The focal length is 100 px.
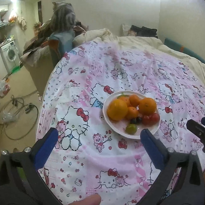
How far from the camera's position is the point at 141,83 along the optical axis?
1.353ft

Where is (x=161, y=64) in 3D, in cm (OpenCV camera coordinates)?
(43.9, -27.7, 57.6)

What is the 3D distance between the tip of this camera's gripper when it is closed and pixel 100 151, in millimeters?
126

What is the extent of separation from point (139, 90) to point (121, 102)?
168 mm

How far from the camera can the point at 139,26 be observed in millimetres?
1204

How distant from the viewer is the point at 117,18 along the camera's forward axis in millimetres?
1138

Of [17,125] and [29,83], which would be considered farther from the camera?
[29,83]

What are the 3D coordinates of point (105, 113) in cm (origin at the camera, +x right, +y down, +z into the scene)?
(1.0, 3.2, 28.8)

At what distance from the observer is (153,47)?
1.03 meters

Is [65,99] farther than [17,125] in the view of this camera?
No

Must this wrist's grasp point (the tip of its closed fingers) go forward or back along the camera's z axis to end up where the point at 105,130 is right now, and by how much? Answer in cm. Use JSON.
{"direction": "forward", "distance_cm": 13.0}

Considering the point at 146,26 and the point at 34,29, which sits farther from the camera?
the point at 34,29

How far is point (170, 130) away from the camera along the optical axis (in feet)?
0.83

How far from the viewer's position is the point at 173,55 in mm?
815

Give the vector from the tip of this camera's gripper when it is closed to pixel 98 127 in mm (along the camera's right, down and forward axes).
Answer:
(-6, 36, 135)

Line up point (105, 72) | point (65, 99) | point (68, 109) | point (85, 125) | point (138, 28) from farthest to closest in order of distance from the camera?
point (138, 28) → point (105, 72) → point (65, 99) → point (68, 109) → point (85, 125)

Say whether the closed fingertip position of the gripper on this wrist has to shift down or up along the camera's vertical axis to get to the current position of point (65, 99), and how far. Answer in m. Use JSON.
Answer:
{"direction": "up", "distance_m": 0.042}

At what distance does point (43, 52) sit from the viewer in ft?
1.81

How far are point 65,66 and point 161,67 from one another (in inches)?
23.55

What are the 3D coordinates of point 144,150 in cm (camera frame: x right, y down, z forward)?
(11.6, 13.4, 22.8)

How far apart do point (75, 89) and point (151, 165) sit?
1.139 feet

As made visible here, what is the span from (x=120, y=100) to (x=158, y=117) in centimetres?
13.6

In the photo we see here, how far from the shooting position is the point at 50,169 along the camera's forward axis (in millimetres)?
165

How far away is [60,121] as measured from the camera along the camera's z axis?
0.26 meters

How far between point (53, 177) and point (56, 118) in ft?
0.56

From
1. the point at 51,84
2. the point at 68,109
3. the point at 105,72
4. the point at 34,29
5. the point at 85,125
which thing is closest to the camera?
the point at 85,125

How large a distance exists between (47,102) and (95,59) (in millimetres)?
365
